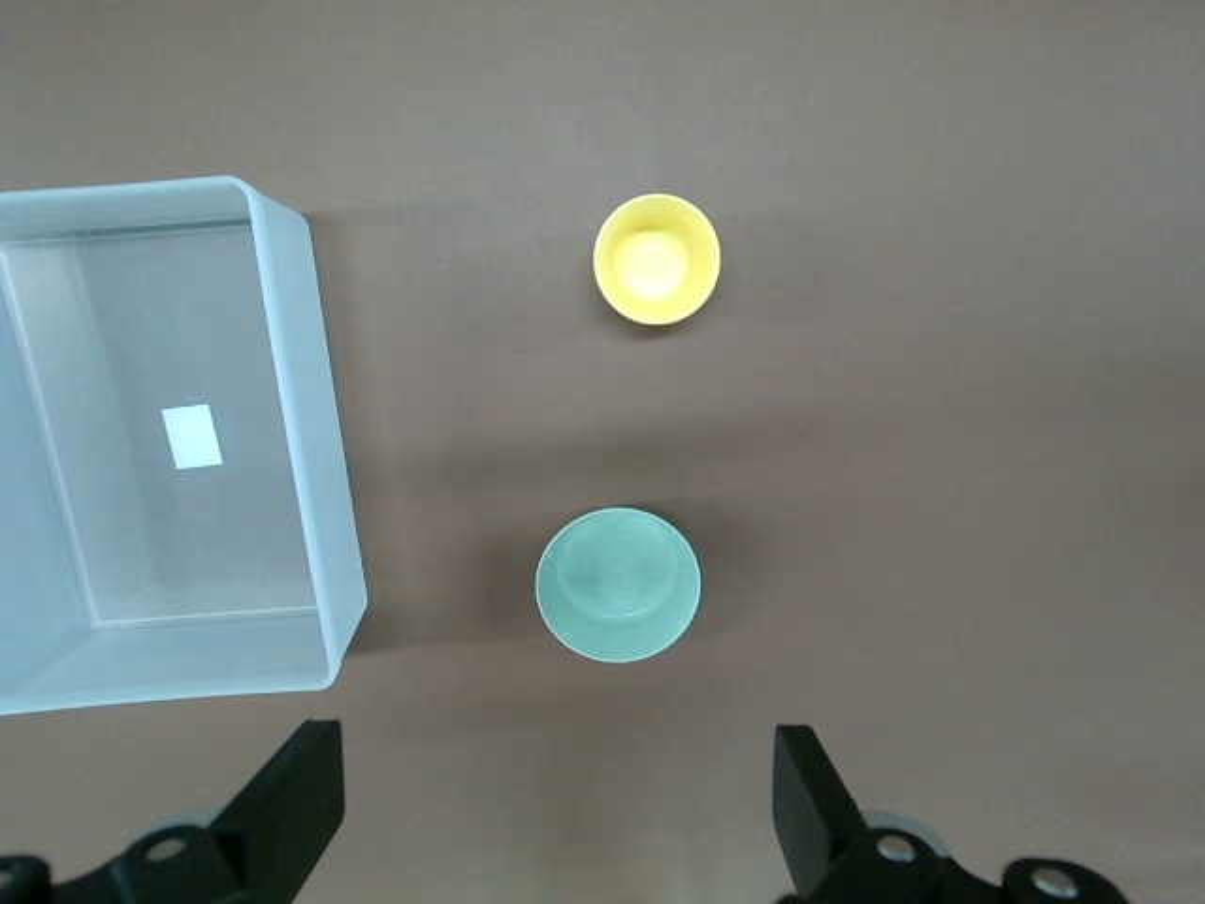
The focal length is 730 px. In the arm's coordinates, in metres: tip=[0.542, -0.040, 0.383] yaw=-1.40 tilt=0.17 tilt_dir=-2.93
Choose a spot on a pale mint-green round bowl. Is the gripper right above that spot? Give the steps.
Pale mint-green round bowl: at (616, 575)
Spot straight below the gripper: (589, 410)
Offset right in the picture ≈ 0.018 m
Offset up in the picture ≈ -0.133 m
Picture right, in the arm's axes = (cos(yaw), sin(yaw)) = (cos(-1.40), sin(-1.40)) = (0.170, -0.985)
Picture up, in the arm's axes = (-sin(yaw), cos(yaw)) = (0.985, 0.170)
Move = offset right * picture right + offset up * picture up = 0.018 * (0.170, -0.985) + (-0.133) * (0.985, 0.170) = (-0.128, -0.040) m
New position = tip + move = (0.542, -0.040) + (-0.128, -0.040) = (0.414, -0.080) m
Length of the move = sqrt((-0.128)^2 + (-0.040)^2) = 0.134 m
Lined up (within 0.02 m)? 0.134 >= 0.02, so no
